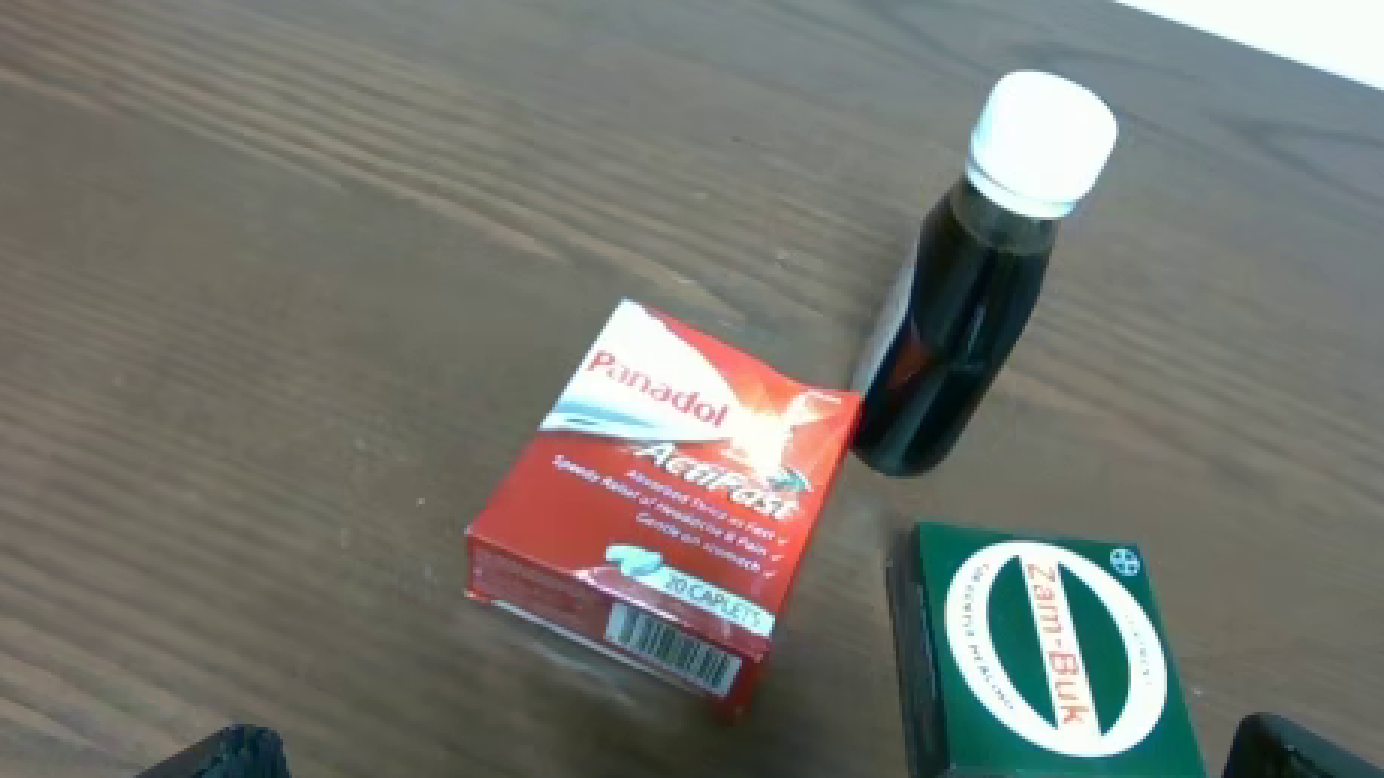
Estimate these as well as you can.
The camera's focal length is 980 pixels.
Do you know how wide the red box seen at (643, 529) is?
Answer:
about 6.9cm
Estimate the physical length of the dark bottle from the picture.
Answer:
about 11.4cm
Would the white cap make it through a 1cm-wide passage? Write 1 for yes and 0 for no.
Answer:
0
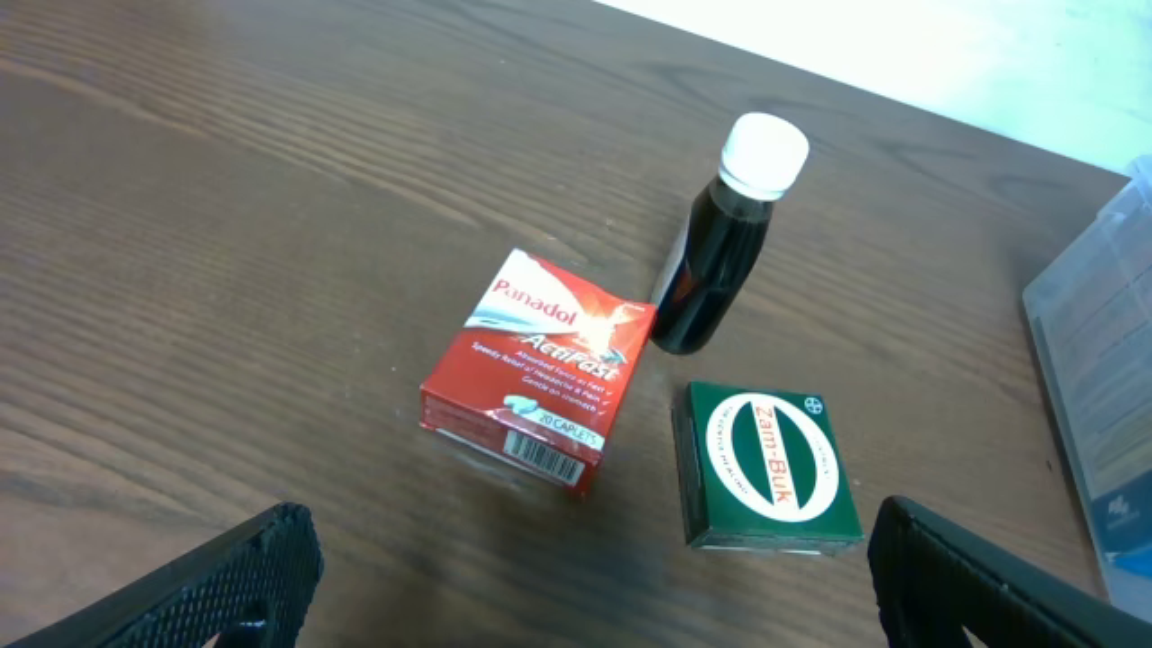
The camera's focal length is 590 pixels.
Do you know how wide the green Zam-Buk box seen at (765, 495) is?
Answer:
about 6.5cm
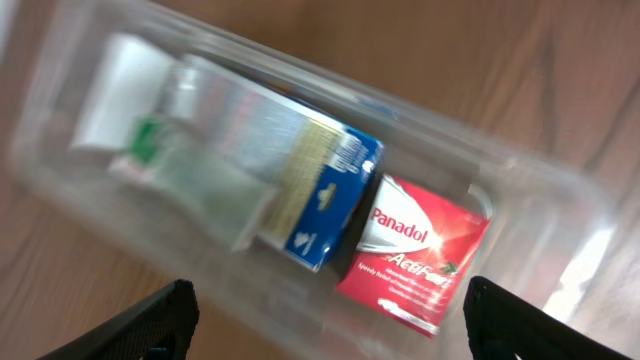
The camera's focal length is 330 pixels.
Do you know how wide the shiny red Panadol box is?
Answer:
about 6.6cm
